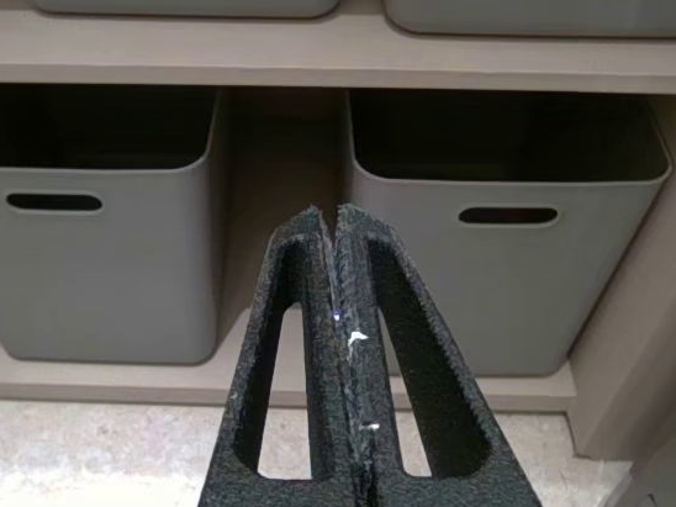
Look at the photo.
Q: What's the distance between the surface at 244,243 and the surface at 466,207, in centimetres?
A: My estimate is 38 cm.
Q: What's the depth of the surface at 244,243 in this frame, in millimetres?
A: Looks like 962 mm.
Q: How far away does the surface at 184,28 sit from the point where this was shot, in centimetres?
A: Looks like 56 cm.
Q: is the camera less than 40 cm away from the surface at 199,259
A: No.
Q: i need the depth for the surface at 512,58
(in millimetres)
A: About 555 mm.
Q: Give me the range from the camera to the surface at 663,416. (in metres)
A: Somewhere near 0.77 m.
